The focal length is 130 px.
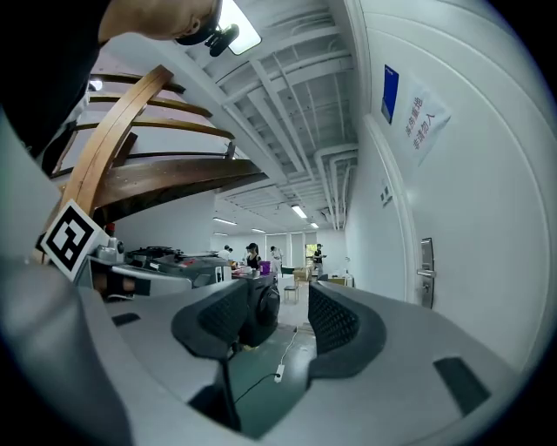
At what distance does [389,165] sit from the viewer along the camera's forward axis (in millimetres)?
599

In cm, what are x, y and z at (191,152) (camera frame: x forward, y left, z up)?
(210.8, 167.6, 130.7)

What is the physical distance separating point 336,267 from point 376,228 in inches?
148.16

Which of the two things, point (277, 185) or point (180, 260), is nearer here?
point (180, 260)

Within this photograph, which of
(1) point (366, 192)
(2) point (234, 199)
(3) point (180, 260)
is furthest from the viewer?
(2) point (234, 199)

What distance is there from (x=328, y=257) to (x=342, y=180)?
10.154 ft

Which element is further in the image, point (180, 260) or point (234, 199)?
point (234, 199)

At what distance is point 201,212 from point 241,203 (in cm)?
124.5

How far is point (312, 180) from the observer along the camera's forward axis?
6.651ft

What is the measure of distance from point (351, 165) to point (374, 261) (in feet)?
3.954

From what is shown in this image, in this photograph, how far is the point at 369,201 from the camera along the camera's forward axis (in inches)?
48.46

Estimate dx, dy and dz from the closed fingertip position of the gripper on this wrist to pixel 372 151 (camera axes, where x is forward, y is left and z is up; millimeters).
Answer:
(728, -749, 591)

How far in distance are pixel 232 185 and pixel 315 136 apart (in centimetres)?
177.0

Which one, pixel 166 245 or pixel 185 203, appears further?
pixel 185 203

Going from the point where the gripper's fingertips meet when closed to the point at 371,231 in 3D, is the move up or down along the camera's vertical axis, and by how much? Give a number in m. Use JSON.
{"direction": "down", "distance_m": 0.078}

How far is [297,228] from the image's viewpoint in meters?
4.804

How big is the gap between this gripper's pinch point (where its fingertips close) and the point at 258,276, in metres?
1.507

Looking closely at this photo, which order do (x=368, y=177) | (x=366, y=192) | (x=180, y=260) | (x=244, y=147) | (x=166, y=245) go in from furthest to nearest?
(x=166, y=245), (x=244, y=147), (x=366, y=192), (x=368, y=177), (x=180, y=260)

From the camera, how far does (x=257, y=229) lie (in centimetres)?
473.5

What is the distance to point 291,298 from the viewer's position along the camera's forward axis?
3.325 m

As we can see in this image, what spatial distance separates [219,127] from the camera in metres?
1.130

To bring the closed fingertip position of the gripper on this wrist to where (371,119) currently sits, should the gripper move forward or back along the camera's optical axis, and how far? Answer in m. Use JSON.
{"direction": "forward", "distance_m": 0.554}

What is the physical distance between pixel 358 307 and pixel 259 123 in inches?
69.62

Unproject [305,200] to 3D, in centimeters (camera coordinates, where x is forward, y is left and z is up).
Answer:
(339.9, -69.6, 49.5)

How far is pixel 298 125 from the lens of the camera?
135.2 centimetres

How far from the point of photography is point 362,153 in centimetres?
114.0

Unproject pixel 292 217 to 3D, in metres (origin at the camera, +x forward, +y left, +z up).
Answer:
(4.116, -0.449, 0.070)
